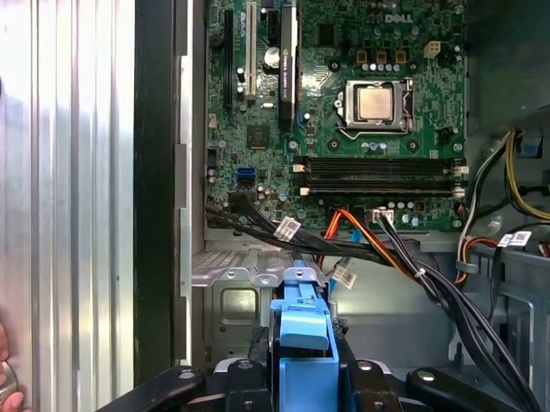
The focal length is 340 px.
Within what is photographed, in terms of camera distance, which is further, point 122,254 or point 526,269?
point 122,254

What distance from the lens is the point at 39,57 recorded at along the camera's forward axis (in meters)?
0.334

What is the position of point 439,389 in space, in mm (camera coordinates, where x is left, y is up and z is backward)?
(-48, -52, -97)

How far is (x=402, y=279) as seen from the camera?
34.0 cm

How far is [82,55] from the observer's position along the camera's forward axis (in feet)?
1.097

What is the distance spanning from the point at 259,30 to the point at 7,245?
325mm

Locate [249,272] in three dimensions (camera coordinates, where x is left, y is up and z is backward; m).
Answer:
(0.014, -0.034, -0.186)

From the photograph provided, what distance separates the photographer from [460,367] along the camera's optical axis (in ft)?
1.097

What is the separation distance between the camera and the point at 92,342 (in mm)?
337

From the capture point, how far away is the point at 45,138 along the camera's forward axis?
33.5 centimetres

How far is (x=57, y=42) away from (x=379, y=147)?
1.093 ft

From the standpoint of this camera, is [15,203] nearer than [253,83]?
No

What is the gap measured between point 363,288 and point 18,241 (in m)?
0.347

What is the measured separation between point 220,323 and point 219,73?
9.49 inches

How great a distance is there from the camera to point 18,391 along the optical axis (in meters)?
0.338

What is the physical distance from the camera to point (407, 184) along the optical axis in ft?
1.030

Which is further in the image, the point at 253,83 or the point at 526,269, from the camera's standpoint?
the point at 253,83

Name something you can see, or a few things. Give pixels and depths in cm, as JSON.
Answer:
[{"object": "bracket", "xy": [302, 339], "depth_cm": 11.9}]
